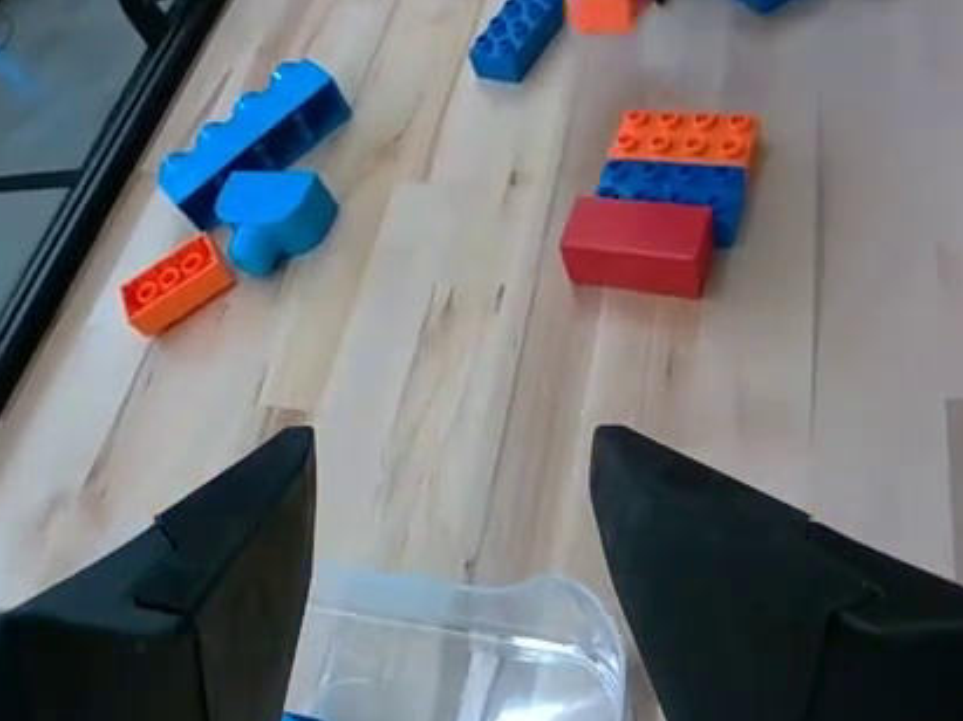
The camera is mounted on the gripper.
Query: To keep the blue block @ (x=284, y=118) from colliding with the red block @ (x=638, y=244), which sideways direction in the image should it not be moved, left or right?
Result: right
Query: Which side of the orange block @ (x=190, y=277) is the midpoint between the orange block @ (x=190, y=277) and the red block @ (x=638, y=244), left or right?
Result: right
Query: Measuring in pixels up from the bottom edge of the photo, is the red block @ (x=638, y=244) at a greater height than the blue block @ (x=284, y=118)?
Result: no
